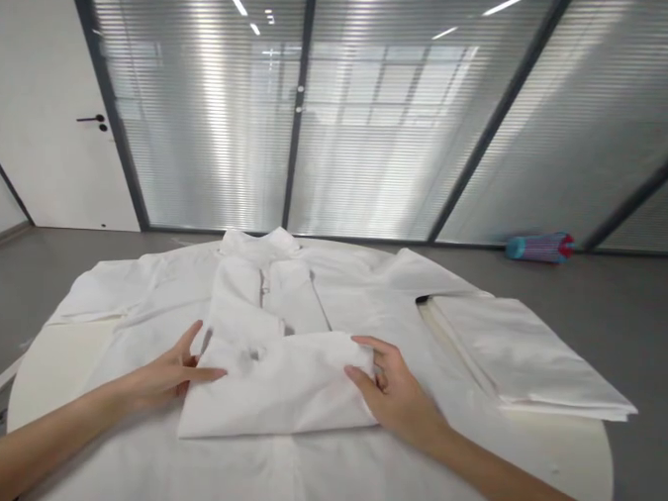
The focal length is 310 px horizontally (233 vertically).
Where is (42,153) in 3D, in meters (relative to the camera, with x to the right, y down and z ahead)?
(-1.892, -0.866, 1.770)

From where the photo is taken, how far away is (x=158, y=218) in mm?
3029

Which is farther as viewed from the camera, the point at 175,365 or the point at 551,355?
the point at 551,355

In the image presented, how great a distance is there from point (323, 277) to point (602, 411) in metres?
0.43

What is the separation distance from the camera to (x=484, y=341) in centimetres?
48.9

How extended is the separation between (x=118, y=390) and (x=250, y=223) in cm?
585.1

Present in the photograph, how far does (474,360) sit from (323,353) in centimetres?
23.0

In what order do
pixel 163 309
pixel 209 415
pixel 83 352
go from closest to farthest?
pixel 209 415, pixel 83 352, pixel 163 309

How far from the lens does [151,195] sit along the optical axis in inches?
116.69

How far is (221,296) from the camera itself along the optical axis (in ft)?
1.69

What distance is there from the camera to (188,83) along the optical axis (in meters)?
2.85

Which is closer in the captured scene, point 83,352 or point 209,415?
point 209,415

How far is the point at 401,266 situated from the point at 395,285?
3.57 inches

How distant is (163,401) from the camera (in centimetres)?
30.1

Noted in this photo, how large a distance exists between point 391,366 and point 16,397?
466 millimetres

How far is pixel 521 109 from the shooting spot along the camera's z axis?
3.12m

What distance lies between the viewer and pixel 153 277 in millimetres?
559

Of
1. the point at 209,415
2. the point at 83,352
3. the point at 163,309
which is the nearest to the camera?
the point at 209,415

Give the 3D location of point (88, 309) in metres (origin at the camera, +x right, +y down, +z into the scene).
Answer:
(-0.423, 0.133, 0.451)

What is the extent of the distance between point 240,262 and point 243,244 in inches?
4.84

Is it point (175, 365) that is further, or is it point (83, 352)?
point (83, 352)

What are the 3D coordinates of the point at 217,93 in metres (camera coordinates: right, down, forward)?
(-1.192, -2.101, 3.266)

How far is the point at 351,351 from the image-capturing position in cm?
37.2
